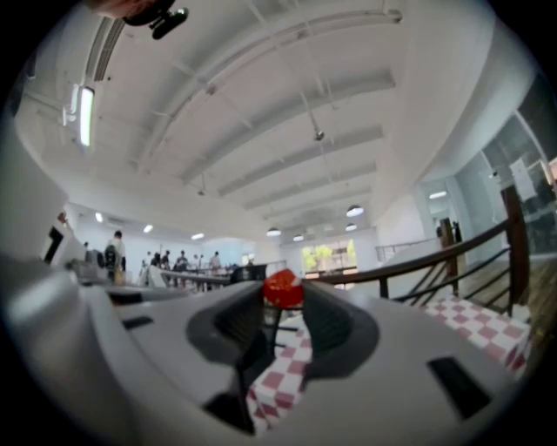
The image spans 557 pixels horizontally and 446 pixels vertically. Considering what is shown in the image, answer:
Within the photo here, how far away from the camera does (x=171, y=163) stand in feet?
9.742

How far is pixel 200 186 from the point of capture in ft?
14.172

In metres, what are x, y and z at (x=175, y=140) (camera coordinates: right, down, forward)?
(-2.516, -1.889, 2.340)

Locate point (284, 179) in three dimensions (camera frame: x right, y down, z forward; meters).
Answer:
(0.119, -1.502, 4.687)

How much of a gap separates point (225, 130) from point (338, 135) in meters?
2.826

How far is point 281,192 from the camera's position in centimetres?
556.3

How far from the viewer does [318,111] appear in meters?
2.068

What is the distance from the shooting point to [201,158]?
3135 mm

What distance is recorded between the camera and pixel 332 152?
334.9 cm

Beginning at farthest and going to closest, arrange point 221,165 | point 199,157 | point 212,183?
point 212,183, point 221,165, point 199,157

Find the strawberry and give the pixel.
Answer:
[284,289]

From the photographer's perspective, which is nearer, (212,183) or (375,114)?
(375,114)

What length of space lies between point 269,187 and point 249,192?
2.815ft

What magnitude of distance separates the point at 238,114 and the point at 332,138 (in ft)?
8.139

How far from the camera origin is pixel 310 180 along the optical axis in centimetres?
495.0

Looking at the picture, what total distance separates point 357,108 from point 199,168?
171.86 inches

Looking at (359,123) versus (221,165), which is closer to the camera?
(359,123)

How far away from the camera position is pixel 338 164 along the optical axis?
400.7 cm
